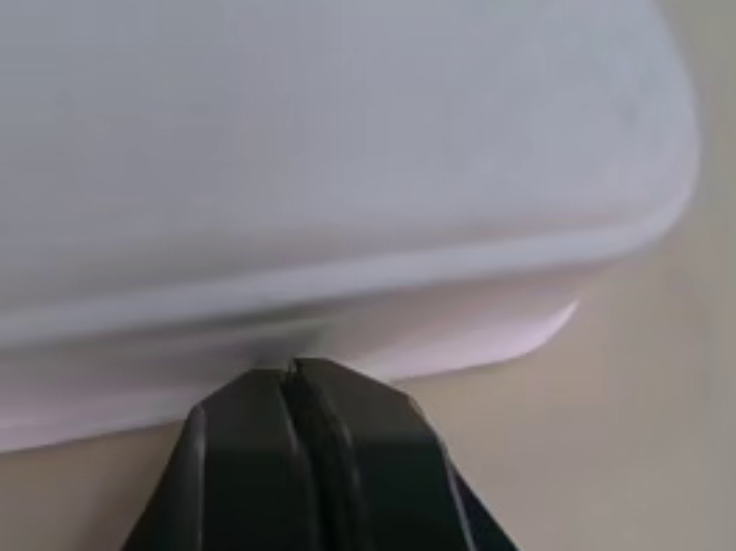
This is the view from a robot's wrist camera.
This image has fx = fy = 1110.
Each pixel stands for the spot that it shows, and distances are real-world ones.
Straight-line distance, pixel (306, 208) to pixel (180, 345)? Reply in plain English.
Roughly 0.014 metres.

Straight-line distance, pixel (202, 247) to pixel (200, 191)? Reply in plain English.
Roughly 0.005 metres.

Straight-line distance, pixel (197, 378) to pixel (180, 342)? Reply in plain English.
Roughly 0.007 metres.

How far away from the viewer does pixel (200, 191) sit? Reply in plain English.
Close to 0.084 metres.

How far into the scene is pixel (180, 345), counting from the camera? Reply in plain English.
I'd estimate 0.082 metres.

